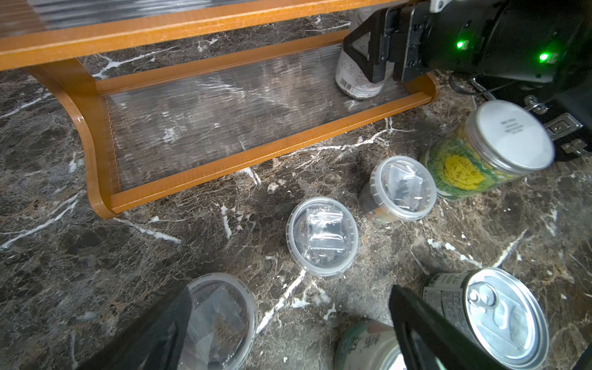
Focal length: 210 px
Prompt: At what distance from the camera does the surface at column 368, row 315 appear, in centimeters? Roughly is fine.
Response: 23 centimeters

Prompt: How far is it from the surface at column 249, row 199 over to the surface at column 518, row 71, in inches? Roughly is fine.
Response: 11 inches

